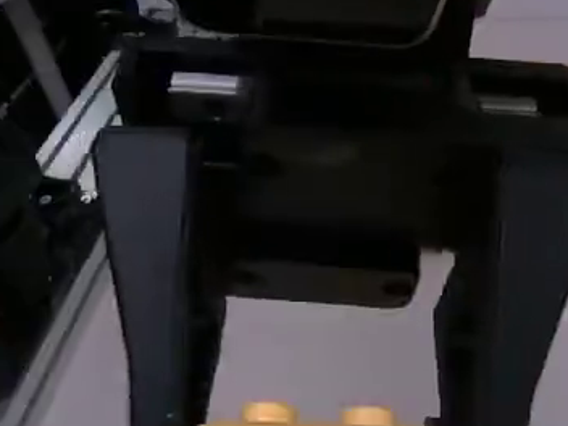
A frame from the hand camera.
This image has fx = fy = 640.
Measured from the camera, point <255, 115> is 128 millimetres away.
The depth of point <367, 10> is 103 millimetres.
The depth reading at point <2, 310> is 486 millimetres.
